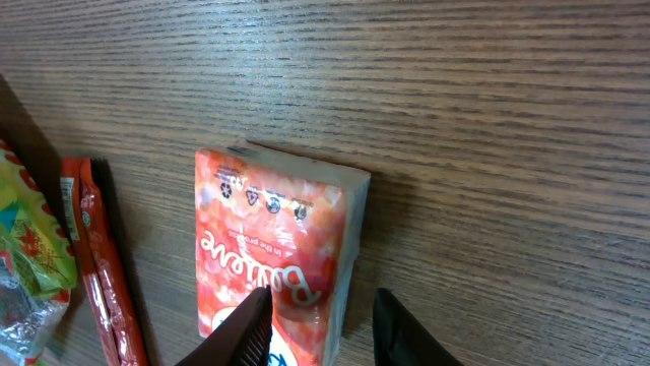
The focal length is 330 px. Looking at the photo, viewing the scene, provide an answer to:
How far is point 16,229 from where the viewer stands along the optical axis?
0.153m

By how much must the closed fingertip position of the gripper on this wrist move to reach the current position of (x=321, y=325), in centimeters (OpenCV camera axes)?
(0.0, 0.7, 0.0)

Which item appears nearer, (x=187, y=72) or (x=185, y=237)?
(x=187, y=72)

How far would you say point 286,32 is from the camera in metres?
0.107

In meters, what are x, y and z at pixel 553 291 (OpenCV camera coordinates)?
(0.067, 0.032, 0.094)

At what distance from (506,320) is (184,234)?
0.131 meters

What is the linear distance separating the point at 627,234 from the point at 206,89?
0.138 m

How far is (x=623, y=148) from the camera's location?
0.263 ft

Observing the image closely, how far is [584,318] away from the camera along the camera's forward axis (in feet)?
0.305

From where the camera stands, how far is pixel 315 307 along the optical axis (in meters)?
0.093

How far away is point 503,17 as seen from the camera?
0.083 m

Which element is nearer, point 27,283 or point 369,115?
point 369,115

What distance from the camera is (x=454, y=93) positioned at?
92 mm

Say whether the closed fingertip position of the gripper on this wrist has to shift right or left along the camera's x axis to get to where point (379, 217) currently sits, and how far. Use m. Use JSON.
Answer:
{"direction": "right", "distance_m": 0.019}

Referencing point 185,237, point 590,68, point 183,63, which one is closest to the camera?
point 590,68

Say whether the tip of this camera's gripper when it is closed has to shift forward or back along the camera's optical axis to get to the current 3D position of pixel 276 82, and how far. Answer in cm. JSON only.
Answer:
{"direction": "forward", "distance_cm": 1.8}

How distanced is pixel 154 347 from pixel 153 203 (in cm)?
9.0

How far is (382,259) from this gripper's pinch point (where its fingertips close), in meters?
0.029

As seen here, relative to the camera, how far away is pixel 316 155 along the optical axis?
4.47 inches

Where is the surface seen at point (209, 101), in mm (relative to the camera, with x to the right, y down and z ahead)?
(-43, -31, 126)

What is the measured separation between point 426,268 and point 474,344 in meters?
0.030

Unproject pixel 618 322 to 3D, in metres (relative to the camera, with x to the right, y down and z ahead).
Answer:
(0.082, 0.039, 0.090)

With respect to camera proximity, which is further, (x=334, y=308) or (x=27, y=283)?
(x=27, y=283)

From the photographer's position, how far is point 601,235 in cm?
8.6

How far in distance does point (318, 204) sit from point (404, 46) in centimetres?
5.2

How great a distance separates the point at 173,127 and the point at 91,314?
0.149 meters

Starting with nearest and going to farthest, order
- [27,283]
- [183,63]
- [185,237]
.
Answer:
[183,63]
[185,237]
[27,283]
